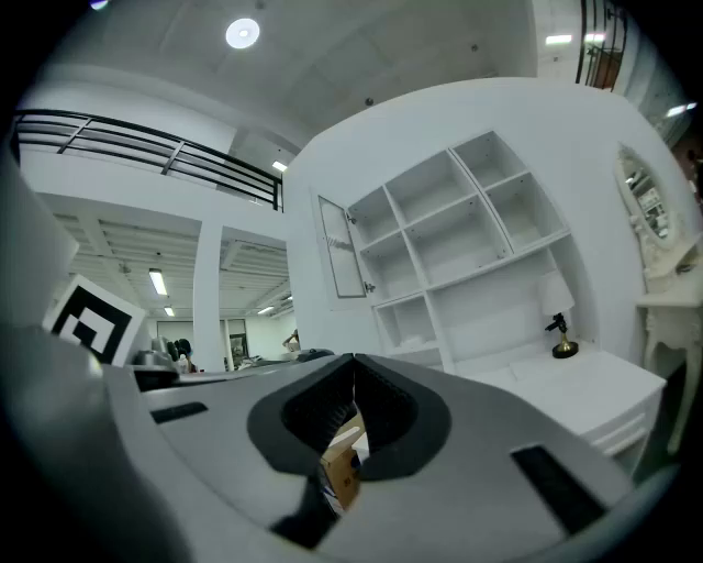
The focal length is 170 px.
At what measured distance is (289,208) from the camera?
2133mm

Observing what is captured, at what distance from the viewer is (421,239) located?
38.45 inches

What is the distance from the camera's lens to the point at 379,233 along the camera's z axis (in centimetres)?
116.3

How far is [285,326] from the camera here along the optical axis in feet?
18.11

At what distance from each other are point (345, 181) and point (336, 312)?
123.2 centimetres

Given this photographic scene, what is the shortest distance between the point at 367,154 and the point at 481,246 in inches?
50.06

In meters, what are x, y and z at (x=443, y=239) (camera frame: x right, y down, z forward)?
(0.535, -0.231, 0.913)

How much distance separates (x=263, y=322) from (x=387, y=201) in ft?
21.08

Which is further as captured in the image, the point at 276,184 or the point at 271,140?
the point at 271,140

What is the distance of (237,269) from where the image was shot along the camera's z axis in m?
2.81

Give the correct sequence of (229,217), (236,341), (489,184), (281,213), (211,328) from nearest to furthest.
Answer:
(489,184) → (211,328) → (229,217) → (281,213) → (236,341)

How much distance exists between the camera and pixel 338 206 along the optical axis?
979mm

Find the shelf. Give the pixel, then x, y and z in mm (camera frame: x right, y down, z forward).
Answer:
[460, 220], at (609, -326, 826)

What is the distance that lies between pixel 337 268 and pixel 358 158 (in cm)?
128.8

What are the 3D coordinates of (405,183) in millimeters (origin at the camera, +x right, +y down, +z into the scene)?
(317, -579, 913)

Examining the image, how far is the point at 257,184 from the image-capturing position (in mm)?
2444

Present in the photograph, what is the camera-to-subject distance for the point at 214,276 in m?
1.27

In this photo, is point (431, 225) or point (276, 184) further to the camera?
point (276, 184)
